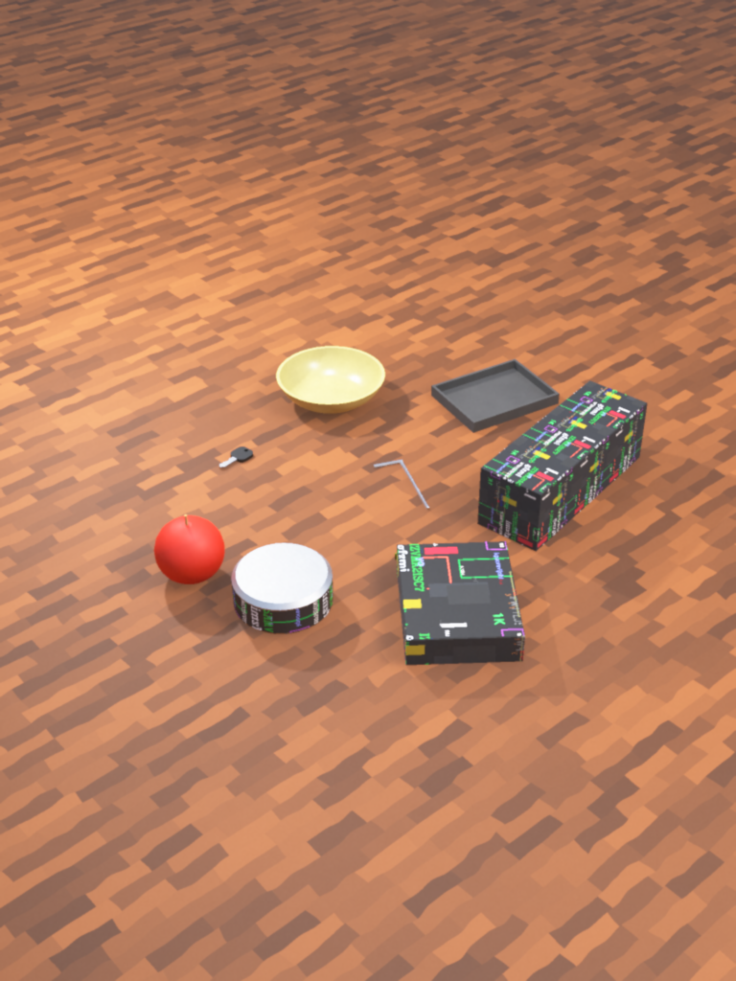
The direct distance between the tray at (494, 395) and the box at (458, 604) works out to 36 centimeters.
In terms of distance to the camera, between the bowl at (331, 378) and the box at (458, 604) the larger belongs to the bowl.
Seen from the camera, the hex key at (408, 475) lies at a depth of 128 centimeters.
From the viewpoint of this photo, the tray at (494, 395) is 139 centimeters away.
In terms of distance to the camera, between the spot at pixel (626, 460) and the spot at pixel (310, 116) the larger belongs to the spot at pixel (310, 116).
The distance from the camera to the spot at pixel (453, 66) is 218 centimeters.
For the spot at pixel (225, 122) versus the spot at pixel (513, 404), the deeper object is the spot at pixel (225, 122).
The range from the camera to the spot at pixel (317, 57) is 222 centimeters.
